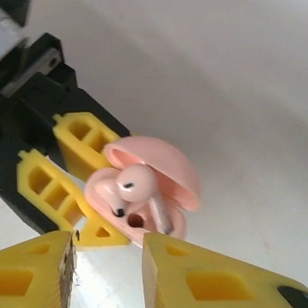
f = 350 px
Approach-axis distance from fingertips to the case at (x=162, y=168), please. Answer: 49 millimeters.
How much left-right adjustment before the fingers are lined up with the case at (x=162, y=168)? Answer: Right by 22 millimeters.
